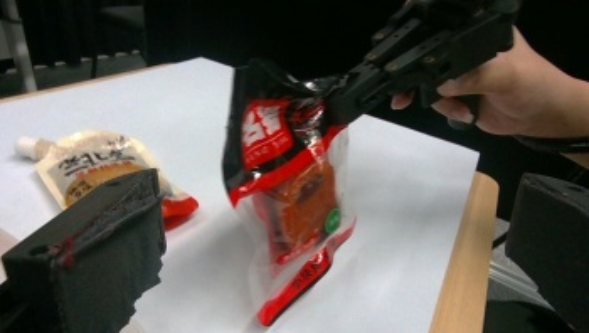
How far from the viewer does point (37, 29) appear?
2032mm

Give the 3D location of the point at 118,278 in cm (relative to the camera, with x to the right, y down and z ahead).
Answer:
(-3.4, 2.2, 7.0)

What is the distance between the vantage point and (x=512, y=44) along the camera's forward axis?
229mm

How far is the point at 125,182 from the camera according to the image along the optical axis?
8.0 centimetres

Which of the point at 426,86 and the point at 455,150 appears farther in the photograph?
the point at 455,150

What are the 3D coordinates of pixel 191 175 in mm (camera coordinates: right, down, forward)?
(-101, 9, 358)

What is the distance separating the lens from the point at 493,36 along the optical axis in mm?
222

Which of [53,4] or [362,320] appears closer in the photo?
[362,320]

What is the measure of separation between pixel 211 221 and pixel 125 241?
239mm

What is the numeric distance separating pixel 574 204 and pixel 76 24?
2.643 m

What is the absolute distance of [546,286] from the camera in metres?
0.078

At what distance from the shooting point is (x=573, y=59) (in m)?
0.880

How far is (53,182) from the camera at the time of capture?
1.002 feet

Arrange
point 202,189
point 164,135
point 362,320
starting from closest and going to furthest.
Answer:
point 362,320
point 202,189
point 164,135

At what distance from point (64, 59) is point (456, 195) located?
248.3cm

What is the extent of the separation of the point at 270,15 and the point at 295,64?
7.54 inches

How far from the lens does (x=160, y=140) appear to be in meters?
0.407

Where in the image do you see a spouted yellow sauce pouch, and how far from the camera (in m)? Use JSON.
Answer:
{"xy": [96, 169], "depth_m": 0.315}
